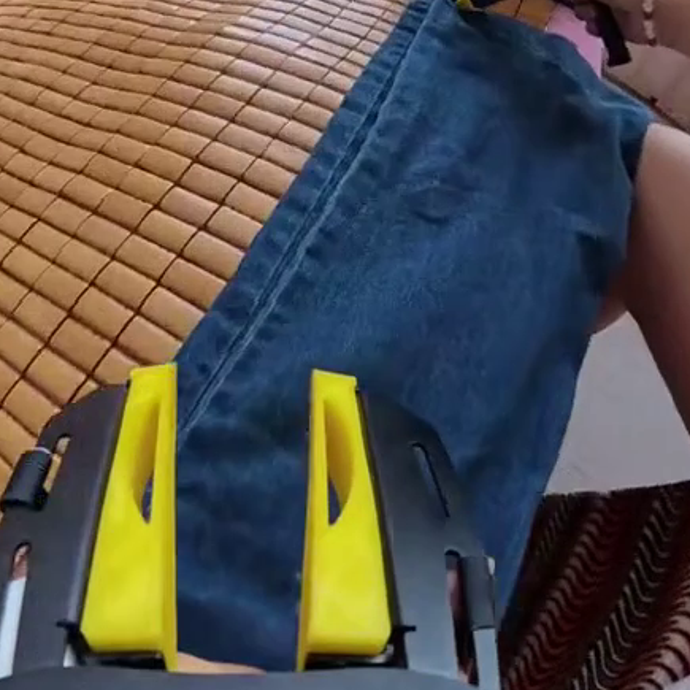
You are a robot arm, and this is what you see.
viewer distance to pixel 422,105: 13.5 in
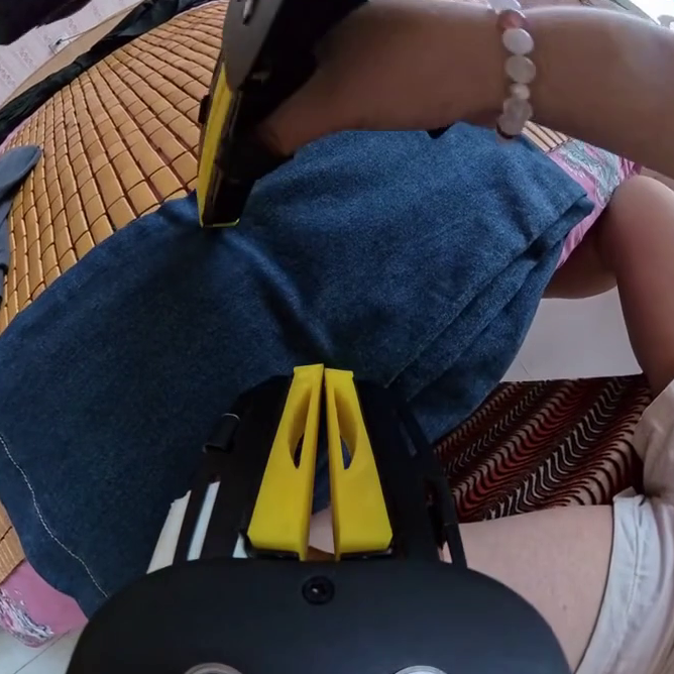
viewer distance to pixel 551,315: 32.3 in
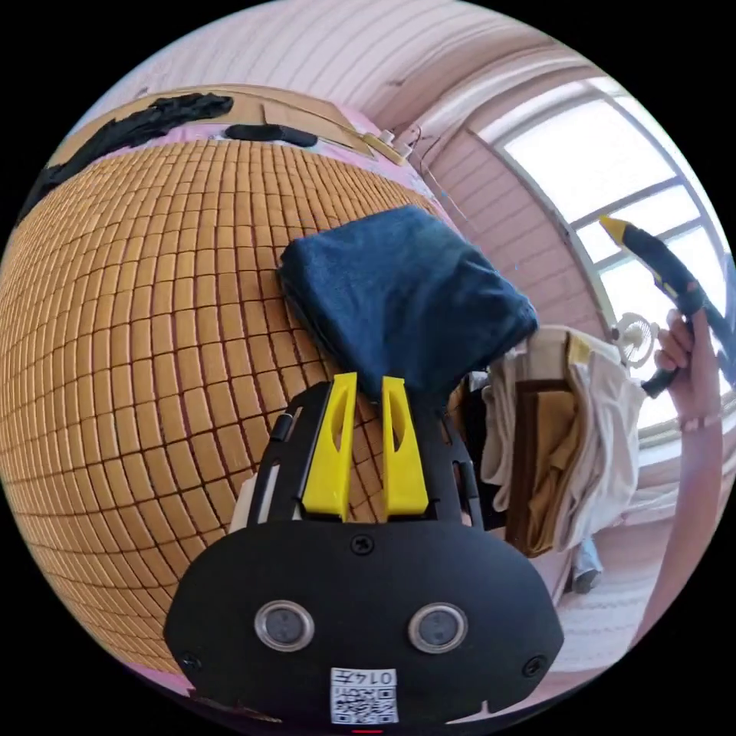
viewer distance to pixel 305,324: 9.0 in
